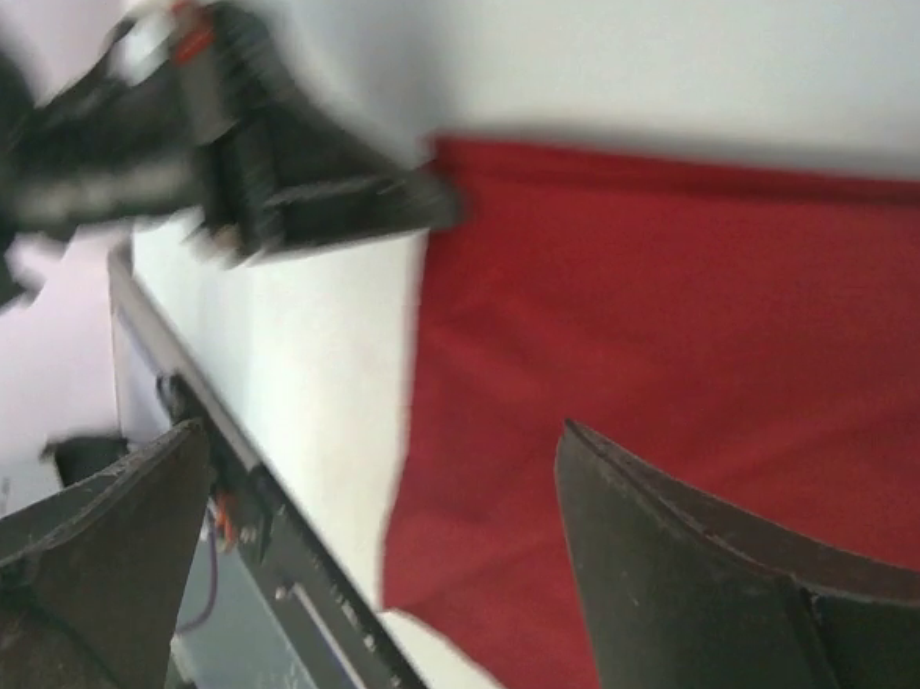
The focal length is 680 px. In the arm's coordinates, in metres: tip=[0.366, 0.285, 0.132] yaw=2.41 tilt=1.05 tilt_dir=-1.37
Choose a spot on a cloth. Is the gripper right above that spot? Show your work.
Cloth: pixel (776, 323)
Spot straight below the gripper: (681, 335)
Gap right in the image ≈ 0.027 m
Gap up in the image ≈ 0.011 m
Image right, in the arm's axes = (cos(yaw), sin(yaw)) = (cos(2.41), sin(2.41)) = (-0.744, 0.668)
Image up, in the arm's axes = (-sin(yaw), cos(yaw)) = (-0.668, -0.744)
Move = gap right · image right + gap up · image up = 0.027 · (-0.744, 0.668) + 0.011 · (-0.668, -0.744) = (-0.027, 0.010) m
Goal = tip + move = (0.366, 0.285) + (-0.027, 0.010) = (0.339, 0.295) m
Distance to move = √((-0.027)² + 0.010²) = 0.029 m
Lined up (within 0.02 m)? 0.029 ≥ 0.02, so no
